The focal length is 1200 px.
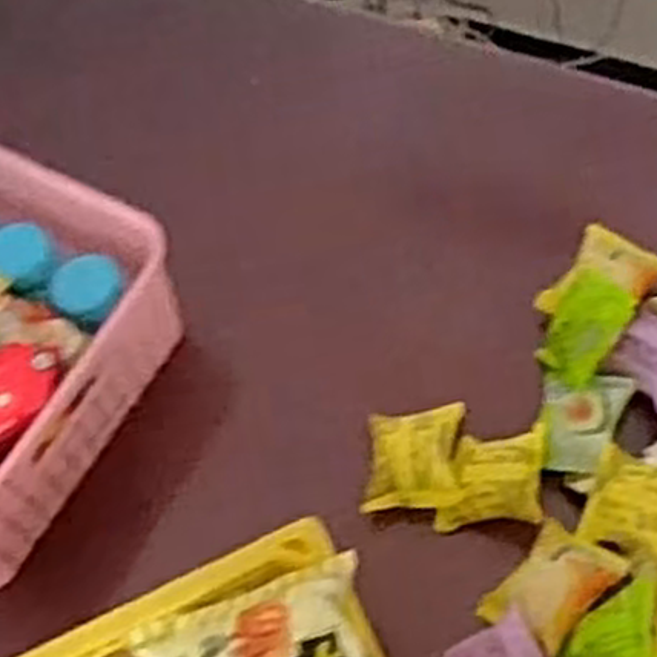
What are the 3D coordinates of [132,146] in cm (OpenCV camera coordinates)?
(-14.5, -13.7, 91.3)

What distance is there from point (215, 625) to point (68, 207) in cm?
27.2

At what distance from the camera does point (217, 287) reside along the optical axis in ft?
3.061

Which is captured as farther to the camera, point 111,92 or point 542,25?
point 542,25

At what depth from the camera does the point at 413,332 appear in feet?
3.178

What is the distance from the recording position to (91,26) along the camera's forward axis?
917 millimetres

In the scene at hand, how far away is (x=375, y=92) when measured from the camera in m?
0.939

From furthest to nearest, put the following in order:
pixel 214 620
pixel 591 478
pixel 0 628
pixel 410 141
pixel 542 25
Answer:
pixel 542 25 → pixel 410 141 → pixel 0 628 → pixel 591 478 → pixel 214 620

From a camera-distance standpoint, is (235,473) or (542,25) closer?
(235,473)

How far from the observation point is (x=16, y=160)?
2.538 ft

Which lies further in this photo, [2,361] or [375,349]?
[375,349]

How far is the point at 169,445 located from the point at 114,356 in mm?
180

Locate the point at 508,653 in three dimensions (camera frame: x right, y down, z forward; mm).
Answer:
(98, 176, 656)

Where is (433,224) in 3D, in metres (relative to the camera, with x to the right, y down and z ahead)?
(0.085, -0.084, 0.966)

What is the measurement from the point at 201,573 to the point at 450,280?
399mm

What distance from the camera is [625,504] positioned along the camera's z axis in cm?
66.5

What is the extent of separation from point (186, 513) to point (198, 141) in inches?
10.89

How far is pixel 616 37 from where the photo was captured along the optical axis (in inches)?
58.02

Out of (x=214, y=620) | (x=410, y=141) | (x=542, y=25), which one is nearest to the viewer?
(x=214, y=620)

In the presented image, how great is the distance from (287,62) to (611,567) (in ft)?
1.509

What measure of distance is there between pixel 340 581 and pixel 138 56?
472 mm

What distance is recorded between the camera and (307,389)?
95.4cm

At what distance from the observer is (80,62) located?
91.3cm
